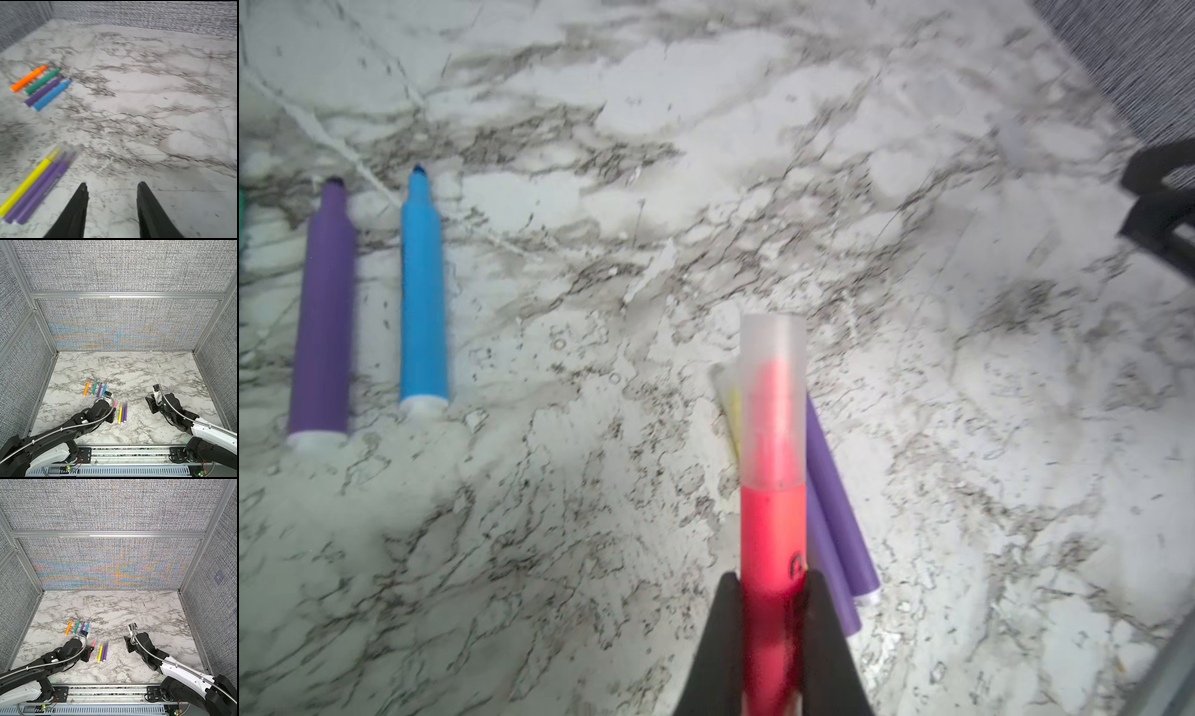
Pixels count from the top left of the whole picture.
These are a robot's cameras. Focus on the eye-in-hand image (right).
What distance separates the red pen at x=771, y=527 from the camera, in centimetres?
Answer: 8.1 centimetres
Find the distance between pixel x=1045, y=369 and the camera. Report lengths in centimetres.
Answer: 25.8 centimetres
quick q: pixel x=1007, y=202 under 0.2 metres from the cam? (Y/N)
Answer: N
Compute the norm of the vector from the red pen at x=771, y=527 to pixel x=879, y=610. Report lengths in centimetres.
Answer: 14.6 centimetres
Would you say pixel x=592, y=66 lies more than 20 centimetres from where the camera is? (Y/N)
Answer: Y
